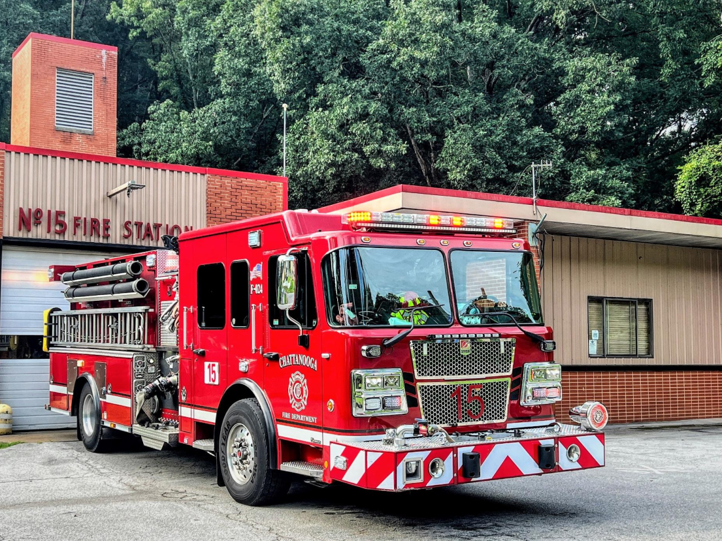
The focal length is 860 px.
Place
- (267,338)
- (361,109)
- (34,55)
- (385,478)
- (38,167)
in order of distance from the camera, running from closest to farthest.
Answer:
(385,478) < (267,338) < (38,167) < (34,55) < (361,109)

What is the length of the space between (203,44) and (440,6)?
33.5ft

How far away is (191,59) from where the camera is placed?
113ft

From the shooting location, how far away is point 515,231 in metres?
8.08

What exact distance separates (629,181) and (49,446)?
23.0 metres

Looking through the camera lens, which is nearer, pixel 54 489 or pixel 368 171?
pixel 54 489

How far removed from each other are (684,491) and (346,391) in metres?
4.01

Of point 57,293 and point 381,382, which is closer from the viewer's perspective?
point 381,382

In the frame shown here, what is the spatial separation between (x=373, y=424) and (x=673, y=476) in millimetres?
4465

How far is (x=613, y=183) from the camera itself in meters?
27.6

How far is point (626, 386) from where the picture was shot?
50.1 ft

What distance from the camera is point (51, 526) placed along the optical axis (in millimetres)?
6906

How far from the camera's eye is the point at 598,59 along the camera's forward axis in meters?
28.2

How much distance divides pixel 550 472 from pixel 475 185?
70.4ft

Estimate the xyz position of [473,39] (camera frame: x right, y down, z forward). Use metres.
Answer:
(3.76, -7.75, 28.94)

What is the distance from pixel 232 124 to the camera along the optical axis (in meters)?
31.1

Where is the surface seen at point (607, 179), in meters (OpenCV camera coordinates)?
(7.98, -2.94, 28.00)

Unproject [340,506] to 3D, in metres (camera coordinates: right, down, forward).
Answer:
(-0.19, 2.15, 7.86)

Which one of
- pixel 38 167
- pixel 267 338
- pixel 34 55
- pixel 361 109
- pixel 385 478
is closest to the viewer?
pixel 385 478

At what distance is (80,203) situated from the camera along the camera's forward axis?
46.7 ft

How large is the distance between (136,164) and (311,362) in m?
8.96

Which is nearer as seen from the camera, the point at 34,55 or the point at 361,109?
the point at 34,55

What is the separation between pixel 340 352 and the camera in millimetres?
6744
